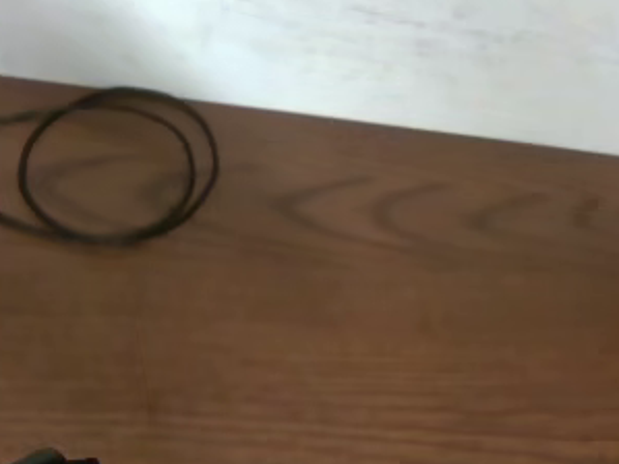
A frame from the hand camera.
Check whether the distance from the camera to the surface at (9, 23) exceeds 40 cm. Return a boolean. true
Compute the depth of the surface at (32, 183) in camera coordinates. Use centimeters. 56.2
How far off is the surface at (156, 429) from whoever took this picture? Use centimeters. 49.9
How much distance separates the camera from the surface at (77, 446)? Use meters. 0.481
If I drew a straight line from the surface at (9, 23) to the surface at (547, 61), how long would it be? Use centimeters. 45.4
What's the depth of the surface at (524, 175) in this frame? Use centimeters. 71.2
